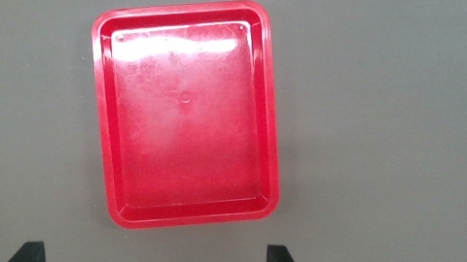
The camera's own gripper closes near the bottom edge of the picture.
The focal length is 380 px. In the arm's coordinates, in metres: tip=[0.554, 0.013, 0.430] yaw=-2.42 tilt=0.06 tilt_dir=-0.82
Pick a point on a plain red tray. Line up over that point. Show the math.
Plain red tray: pixel (185, 82)
Where the gripper would land: (175, 139)
Offset right in the image ≈ 0.016 m
Offset up in the image ≈ 0.089 m
Image right, in the arm's axes = (cos(yaw), sin(yaw)) = (cos(-2.42), sin(-2.42)) = (-0.751, -0.661)
Image up, in the arm's axes = (-sin(yaw), cos(yaw)) = (0.661, -0.751)
Move = offset right × image right + offset up × image up = 0.016 × (-0.751, -0.661) + 0.089 × (0.661, -0.751) = (0.047, -0.077) m
New position = tip + move = (0.554, 0.013) + (0.047, -0.077) = (0.601, -0.064) m
Length of the move = √(0.047² + (-0.077)²) = 0.090 m
Lined up already (within 0.02 m)? 0.090 ≥ 0.02, so no
